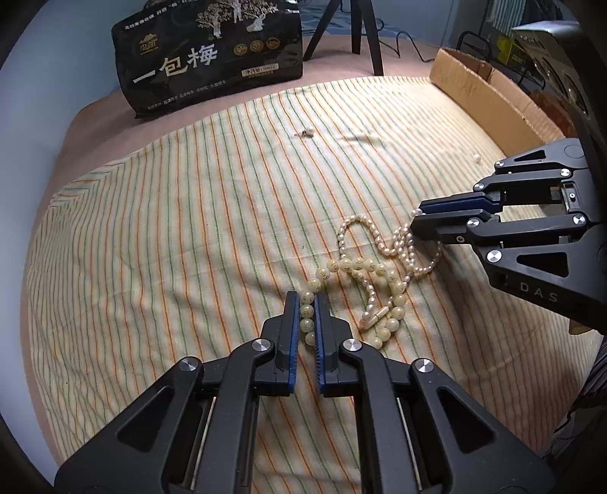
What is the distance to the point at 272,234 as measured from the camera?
0.148 meters

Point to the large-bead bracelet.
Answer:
(356, 266)

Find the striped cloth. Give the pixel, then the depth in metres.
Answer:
[170, 227], 0.148 metres

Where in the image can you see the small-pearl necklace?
(401,243)

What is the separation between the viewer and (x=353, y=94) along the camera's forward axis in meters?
0.228

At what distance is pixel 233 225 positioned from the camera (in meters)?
0.150

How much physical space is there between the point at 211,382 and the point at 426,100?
34.0cm

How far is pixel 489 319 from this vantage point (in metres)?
0.118

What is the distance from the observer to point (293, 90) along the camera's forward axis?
0.223 metres

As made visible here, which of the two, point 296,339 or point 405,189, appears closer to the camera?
point 296,339

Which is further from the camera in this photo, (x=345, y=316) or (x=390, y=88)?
(x=390, y=88)

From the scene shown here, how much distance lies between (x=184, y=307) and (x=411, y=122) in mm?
261

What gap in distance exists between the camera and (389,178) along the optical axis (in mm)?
168

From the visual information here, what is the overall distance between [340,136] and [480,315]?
183 millimetres

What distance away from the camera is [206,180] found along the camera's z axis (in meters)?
0.168

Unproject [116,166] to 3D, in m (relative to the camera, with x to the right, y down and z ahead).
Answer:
(-0.197, -0.077, 0.178)

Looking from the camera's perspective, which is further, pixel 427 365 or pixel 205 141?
pixel 205 141

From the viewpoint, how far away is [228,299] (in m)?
0.129

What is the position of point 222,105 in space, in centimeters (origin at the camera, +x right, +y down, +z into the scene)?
(-9.4, -15.5, 22.6)

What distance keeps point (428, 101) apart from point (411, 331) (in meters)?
0.276

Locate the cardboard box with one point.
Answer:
(489, 99)
